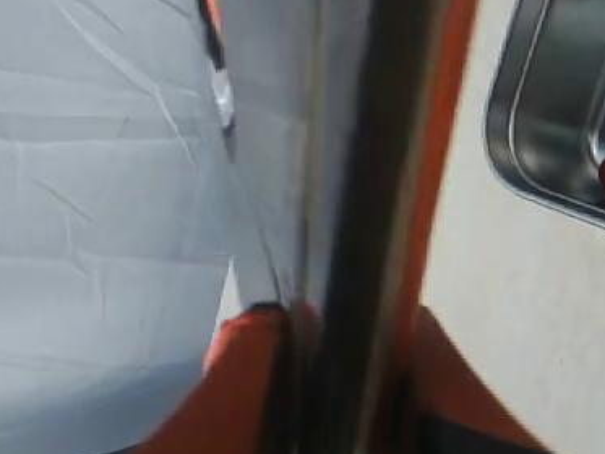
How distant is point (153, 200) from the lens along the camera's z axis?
28.73 inches

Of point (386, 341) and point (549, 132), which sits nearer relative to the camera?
point (386, 341)

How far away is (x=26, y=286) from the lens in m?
0.686

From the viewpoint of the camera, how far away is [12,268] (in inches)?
26.62

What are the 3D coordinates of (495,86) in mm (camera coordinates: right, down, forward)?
(89, -64, 361)

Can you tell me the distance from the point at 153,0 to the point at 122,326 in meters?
0.293

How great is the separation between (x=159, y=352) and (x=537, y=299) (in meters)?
0.455

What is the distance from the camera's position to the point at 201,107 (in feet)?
2.410

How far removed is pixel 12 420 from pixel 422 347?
0.702 m

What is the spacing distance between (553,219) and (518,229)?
23 mm

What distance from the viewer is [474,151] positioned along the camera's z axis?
455 mm

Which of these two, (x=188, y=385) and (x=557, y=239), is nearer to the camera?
(x=557, y=239)

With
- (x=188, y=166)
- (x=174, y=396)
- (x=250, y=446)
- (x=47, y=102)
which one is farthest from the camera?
(x=174, y=396)

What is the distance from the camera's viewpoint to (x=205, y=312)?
78.4 cm

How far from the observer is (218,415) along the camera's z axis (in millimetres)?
87

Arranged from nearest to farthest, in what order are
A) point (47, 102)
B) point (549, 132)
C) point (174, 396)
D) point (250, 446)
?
point (250, 446), point (549, 132), point (47, 102), point (174, 396)

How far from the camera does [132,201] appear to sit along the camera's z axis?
71.9cm

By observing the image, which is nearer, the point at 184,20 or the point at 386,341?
the point at 386,341

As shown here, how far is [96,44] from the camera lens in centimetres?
67.0

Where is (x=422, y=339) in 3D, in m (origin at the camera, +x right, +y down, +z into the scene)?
(0.015, 0.014, 0.102)

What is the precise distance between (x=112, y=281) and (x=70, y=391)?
0.109m

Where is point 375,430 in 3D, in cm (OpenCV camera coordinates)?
(0.8, 2.2, 9.1)

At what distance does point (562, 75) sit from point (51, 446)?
1.971 ft
